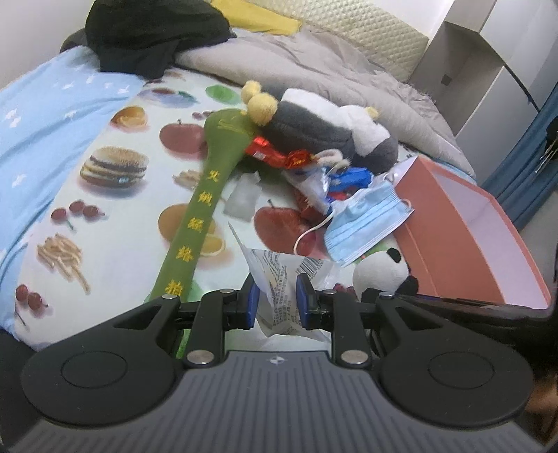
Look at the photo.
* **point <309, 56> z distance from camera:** 32.4 inches
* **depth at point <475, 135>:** 63.6 inches
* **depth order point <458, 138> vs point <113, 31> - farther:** point <458, 138>
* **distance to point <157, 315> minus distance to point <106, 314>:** -4.3 inches
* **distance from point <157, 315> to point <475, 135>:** 93.6 inches
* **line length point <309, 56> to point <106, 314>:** 38.2 inches
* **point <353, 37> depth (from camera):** 60.2 inches
